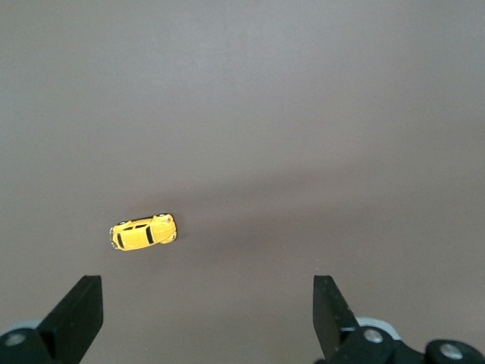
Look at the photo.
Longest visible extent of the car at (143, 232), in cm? Roughly 11.0 centimetres.
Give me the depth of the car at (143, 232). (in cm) Roughly 57.9 centimetres.
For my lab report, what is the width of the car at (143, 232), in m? Roughly 0.043 metres.
